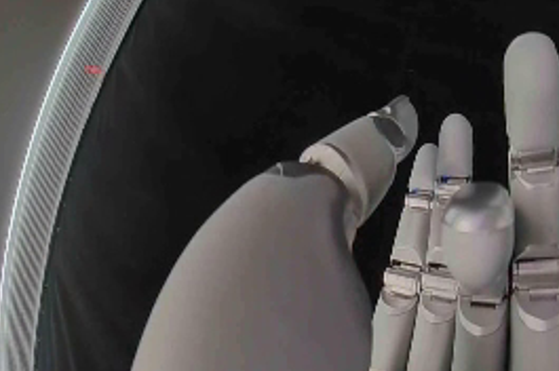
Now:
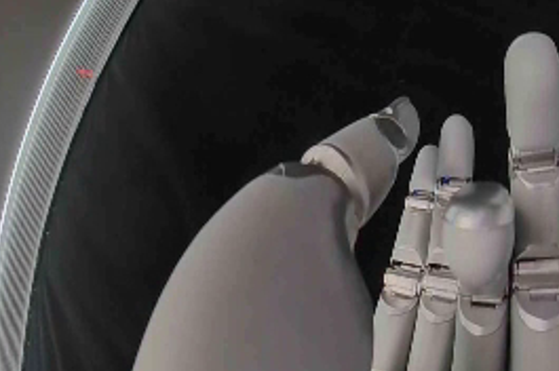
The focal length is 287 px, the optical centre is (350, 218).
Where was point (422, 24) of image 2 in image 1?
[431, 13]
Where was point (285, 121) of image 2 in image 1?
[294, 112]
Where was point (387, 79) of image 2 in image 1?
[396, 68]
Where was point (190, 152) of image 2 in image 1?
[199, 146]
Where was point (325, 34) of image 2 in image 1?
[333, 25]
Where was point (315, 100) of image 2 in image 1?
[324, 90]
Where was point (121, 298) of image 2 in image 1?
[130, 293]
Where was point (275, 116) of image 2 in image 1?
[283, 108]
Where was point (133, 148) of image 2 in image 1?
[142, 143]
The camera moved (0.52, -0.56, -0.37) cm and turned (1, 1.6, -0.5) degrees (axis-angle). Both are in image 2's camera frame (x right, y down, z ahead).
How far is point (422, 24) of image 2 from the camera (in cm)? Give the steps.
In image 1: (431, 13)
Lens distortion: too large to triangulate
Depth ~ 59.4 cm
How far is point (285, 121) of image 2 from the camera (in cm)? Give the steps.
In image 1: (294, 112)
Lens distortion: too large to triangulate
Depth ~ 63.2 cm
